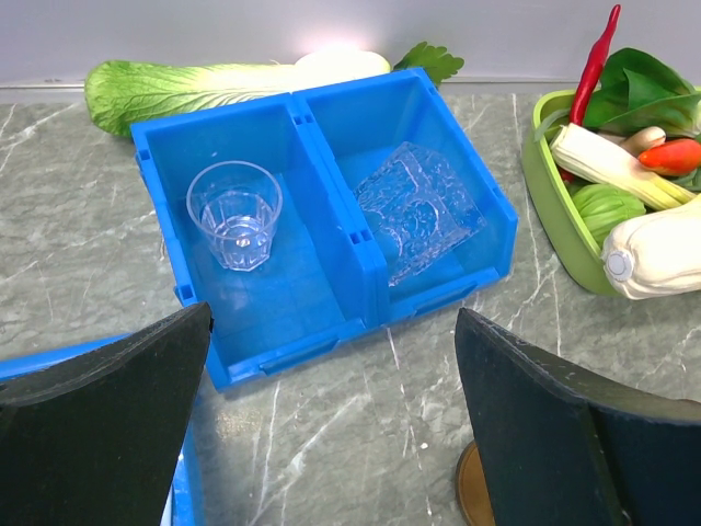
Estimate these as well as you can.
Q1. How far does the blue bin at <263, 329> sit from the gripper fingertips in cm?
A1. Approx. 29.8 centimetres

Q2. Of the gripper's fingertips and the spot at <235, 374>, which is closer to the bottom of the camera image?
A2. The spot at <235, 374>

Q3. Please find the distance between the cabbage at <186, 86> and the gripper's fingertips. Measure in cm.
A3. Approx. 40.7 centimetres

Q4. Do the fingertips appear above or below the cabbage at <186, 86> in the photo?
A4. Below

